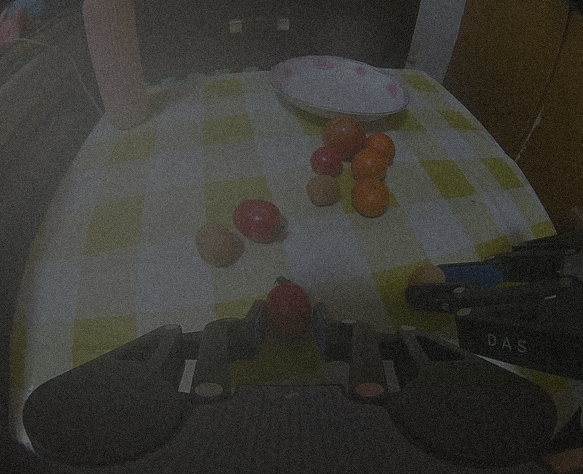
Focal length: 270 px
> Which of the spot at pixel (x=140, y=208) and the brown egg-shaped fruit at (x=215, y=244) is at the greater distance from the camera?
The spot at pixel (x=140, y=208).
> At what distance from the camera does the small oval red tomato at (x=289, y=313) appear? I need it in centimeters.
About 14.3 cm.
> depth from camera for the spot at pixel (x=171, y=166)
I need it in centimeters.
About 24.4 cm.
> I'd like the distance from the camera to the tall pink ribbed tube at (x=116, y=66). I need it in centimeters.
About 20.4 cm.
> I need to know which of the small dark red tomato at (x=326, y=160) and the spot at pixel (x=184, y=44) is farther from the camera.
The spot at pixel (x=184, y=44).
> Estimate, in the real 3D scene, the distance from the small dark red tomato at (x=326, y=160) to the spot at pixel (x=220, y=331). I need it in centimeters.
About 18.5 cm.
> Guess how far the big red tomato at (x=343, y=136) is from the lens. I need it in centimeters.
About 23.5 cm.
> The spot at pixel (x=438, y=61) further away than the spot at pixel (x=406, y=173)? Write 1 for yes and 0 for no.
1
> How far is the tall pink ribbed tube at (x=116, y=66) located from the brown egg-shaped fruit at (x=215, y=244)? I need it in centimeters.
About 24.8 cm.
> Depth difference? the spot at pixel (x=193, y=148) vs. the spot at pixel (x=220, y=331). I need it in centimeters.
About 16.3 cm.
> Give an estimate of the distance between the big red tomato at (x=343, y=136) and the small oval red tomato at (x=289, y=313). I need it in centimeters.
About 17.3 cm.
